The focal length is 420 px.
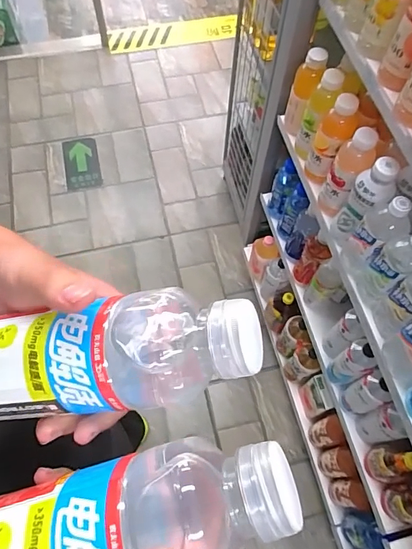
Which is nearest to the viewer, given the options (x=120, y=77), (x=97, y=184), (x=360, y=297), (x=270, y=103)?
(x=360, y=297)

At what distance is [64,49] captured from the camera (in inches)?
84.39

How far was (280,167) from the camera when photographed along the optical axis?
1.120 m

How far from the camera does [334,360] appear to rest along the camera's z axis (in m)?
0.967

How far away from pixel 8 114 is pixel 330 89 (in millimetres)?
1721

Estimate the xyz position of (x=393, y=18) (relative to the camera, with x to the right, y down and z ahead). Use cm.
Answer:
(27.6, -37.6, 60.9)

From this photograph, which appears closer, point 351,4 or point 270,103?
point 351,4

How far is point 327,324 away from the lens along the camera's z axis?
103.1 cm

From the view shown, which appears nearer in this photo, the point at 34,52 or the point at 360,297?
the point at 360,297

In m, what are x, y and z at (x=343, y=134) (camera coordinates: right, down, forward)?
(0.274, -0.278, 0.825)

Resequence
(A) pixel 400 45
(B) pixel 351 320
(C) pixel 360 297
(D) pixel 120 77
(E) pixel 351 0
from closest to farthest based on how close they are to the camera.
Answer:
(A) pixel 400 45
(E) pixel 351 0
(C) pixel 360 297
(B) pixel 351 320
(D) pixel 120 77

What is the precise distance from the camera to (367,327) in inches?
31.40

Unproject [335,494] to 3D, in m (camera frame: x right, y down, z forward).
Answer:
(0.355, 0.602, 1.139)

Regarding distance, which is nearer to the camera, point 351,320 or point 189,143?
point 351,320

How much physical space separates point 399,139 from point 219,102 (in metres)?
1.534

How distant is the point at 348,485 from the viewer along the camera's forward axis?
1058 mm

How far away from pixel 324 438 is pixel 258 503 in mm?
1053

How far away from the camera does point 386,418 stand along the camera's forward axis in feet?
2.710

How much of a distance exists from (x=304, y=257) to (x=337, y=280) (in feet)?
0.378

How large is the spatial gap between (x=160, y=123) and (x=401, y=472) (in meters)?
1.673

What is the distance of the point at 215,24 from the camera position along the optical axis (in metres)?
2.281

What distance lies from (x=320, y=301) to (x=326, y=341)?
0.099m

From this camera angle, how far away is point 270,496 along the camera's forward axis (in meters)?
0.186
